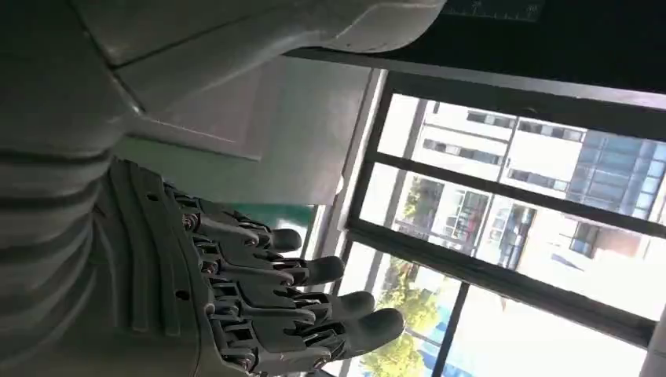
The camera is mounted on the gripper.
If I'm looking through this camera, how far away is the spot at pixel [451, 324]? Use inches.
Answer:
It's roughly 90.7 in from the lens.
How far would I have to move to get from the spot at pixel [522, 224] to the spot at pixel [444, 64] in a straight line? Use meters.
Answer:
Straight line: 2.234 m.
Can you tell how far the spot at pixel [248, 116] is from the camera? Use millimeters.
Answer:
About 433 mm.
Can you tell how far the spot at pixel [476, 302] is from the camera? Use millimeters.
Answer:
The spot at pixel [476, 302] sits about 2252 mm away.
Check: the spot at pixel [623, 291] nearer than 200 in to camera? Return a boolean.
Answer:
true
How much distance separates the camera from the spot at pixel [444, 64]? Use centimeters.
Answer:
34.7 cm, roughly.
